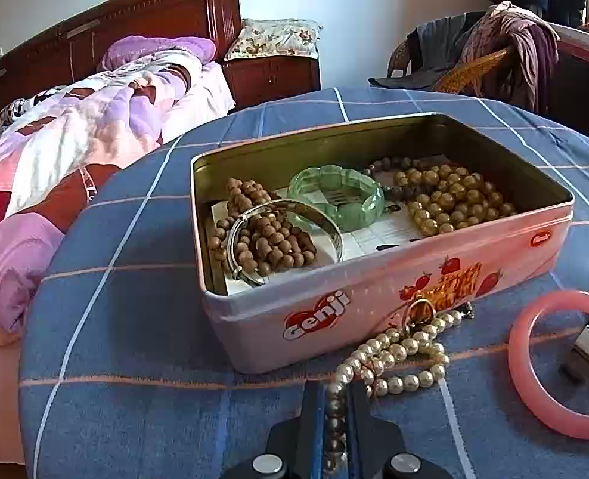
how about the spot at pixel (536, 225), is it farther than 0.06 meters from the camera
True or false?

True

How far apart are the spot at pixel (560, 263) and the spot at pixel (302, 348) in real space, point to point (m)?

Roughly 0.167 meters

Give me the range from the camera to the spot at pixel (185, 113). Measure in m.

Roughly 1.182 meters

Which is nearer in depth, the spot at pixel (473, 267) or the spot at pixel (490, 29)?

The spot at pixel (473, 267)

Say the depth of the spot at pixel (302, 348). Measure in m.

Roughly 0.150 meters

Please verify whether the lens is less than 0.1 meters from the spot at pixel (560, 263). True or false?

False

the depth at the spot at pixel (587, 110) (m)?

Roughly 1.054 meters

